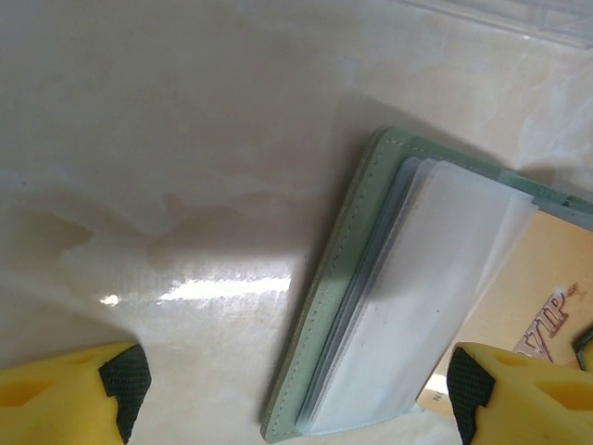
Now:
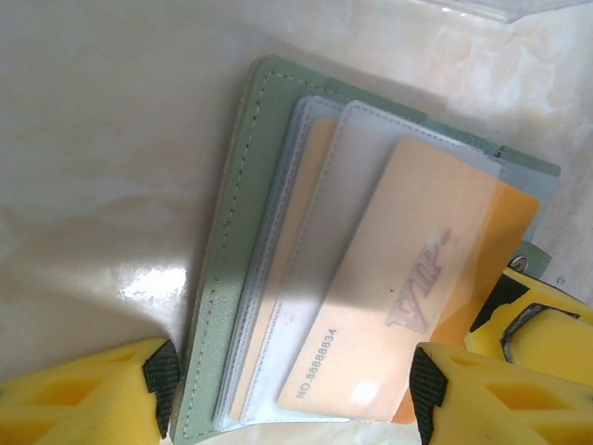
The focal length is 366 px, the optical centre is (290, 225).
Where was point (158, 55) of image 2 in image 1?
[294, 76]
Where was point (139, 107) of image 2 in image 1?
[275, 117]
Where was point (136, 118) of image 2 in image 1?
[272, 126]
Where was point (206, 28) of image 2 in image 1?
[332, 55]
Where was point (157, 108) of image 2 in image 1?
[288, 118]
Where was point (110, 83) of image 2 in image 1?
[257, 98]
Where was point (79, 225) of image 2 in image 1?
[218, 213]
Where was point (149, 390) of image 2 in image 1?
on the gripper
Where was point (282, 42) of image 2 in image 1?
[388, 66]
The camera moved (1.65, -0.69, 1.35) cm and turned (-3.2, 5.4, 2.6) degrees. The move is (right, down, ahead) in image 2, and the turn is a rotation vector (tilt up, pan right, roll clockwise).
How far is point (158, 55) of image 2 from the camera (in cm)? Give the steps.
Match in image 1: (294, 76)
Lens distortion: small
Without the rotation = (294, 76) rotated by (3.2, -5.4, -2.6) degrees = (252, 52)
Parallax in x = 252 - 158 = 94 px
Pixels from centre = 252 - 290 = -38 px
Depth = (focal length · move right - pixels from centre · move ahead) / parallax = (366 · 1.65 - (-38) · 1.35) / 94 = (603.9 - (-51.3)) / 94 = 655.2 / 94 = 7.0 cm
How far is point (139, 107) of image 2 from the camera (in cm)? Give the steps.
Match in image 1: (275, 117)
Lens distortion: small
Without the rotation = (275, 117) rotated by (3.2, -5.4, -2.6) degrees = (234, 95)
Parallax in x = 234 - 139 = 95 px
Pixels from centre = 234 - 290 = -56 px
Depth = (focal length · move right - pixels from centre · move ahead) / parallax = (366 · 1.65 - (-56) · 1.35) / 95 = (603.9 - (-75.6)) / 95 = 679.5 / 95 = 7.2 cm
